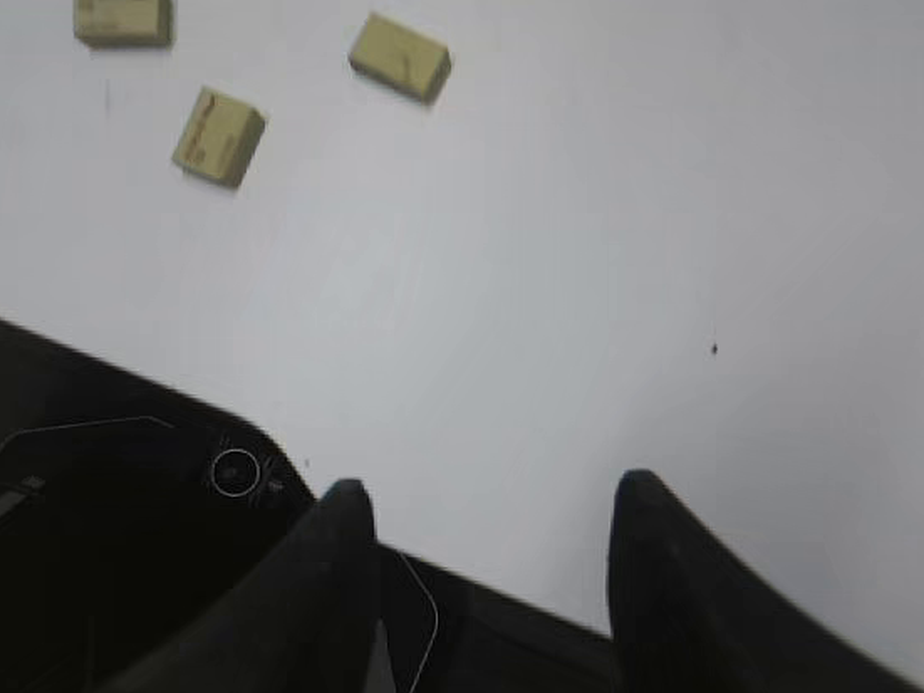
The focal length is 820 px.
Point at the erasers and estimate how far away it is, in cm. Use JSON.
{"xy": [220, 135], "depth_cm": 29.7}
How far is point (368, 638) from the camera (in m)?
0.112
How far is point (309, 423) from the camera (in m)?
0.304
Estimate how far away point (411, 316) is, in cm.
30.6
